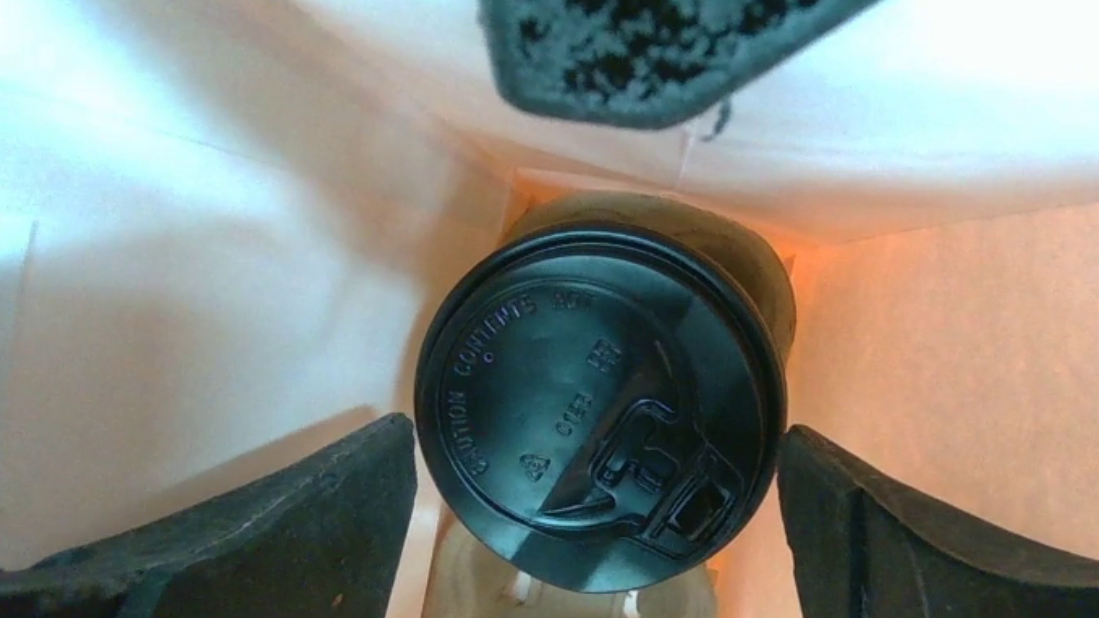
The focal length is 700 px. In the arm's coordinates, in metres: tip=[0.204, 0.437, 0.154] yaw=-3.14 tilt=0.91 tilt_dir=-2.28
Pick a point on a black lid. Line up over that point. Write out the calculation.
Black lid: pixel (602, 393)
Spot straight below the gripper: (595, 434)
Offset right in the picture ~ -0.006 m
Offset up in the picture ~ 0.013 m
Picture right, in the arm's axes = (cos(yaw), sin(yaw)) = (cos(-3.14), sin(-3.14)) = (-1.000, -0.002)
Picture up, in the arm's axes = (-sin(yaw), cos(yaw)) = (0.002, -1.000)
Move = offset right * picture right + offset up * picture up = -0.006 * (-1.000, -0.002) + 0.013 * (0.002, -1.000) = (0.006, -0.013) m
Target = tip + move = (0.204, 0.437) + (0.006, -0.013) = (0.210, 0.424) m
Length of the move = sqrt(0.006**2 + (-0.013)**2) = 0.014 m
Lined up to begin with (within 0.02 m)? 0.014 < 0.02, so yes
